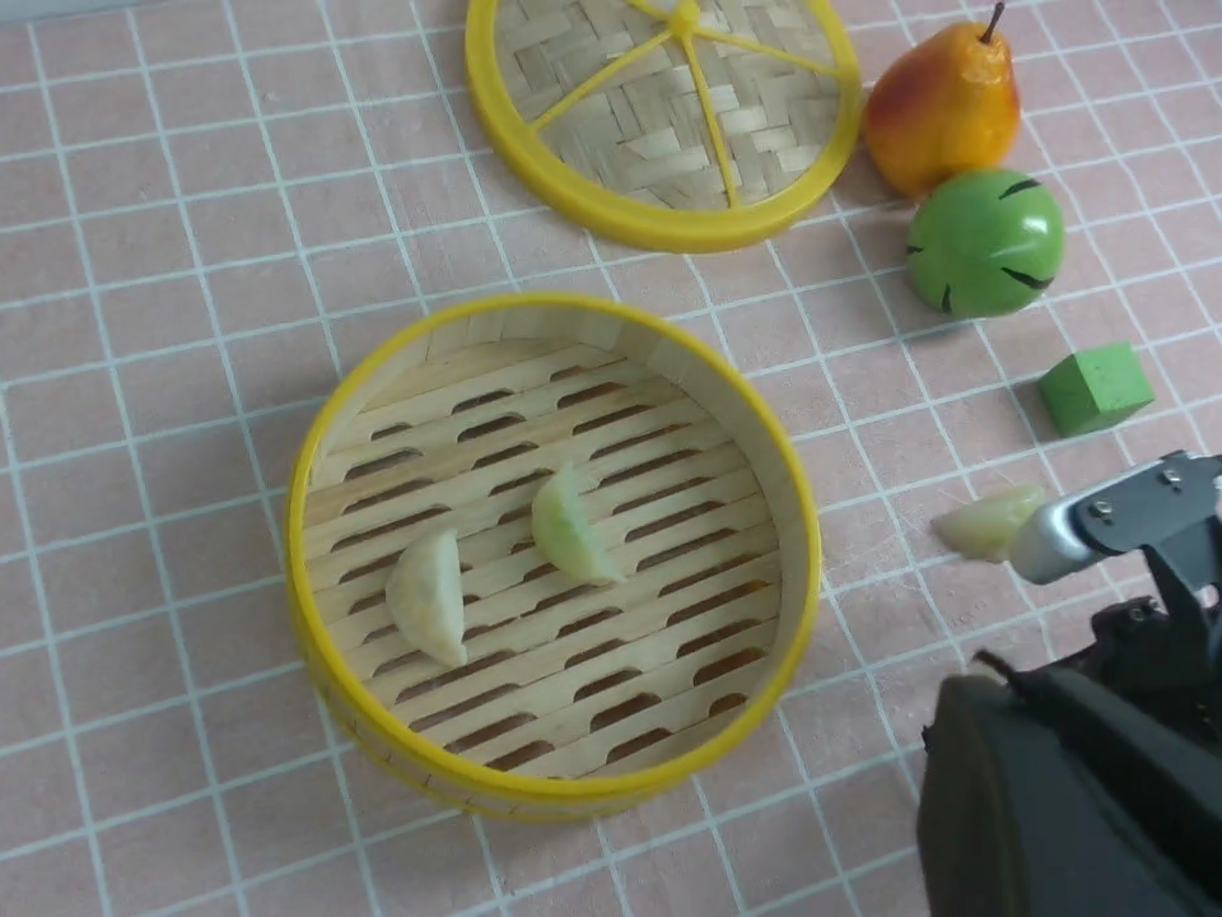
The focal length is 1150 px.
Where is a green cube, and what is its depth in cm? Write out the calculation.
Location: (1096, 387)
Edges: (1077, 351), (1111, 425)
Span in the image = √((1111 - 1077)² + (425 - 351)²) = 81 px
Actual span ≈ 4.3 cm
Distance = focal length × actual span / span in the image = 1150 × 4.3 / 81 = 61.0 cm
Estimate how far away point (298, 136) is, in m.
0.595
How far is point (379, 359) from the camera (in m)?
0.478
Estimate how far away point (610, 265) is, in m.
0.605
